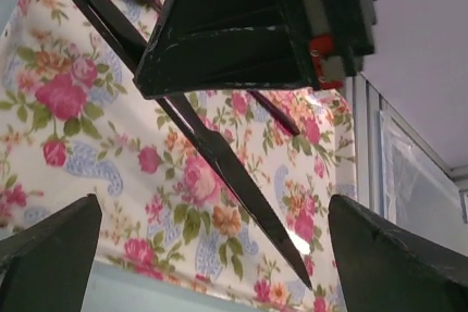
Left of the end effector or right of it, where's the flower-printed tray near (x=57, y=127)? Left, judging by the image.
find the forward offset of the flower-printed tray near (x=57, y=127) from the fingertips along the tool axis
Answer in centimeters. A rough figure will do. 6 centimeters in the pointing direction.
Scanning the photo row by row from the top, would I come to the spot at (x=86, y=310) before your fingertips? No.
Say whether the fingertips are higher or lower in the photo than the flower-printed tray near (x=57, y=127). In the photo, the fingertips appear lower than the flower-printed tray near (x=57, y=127).
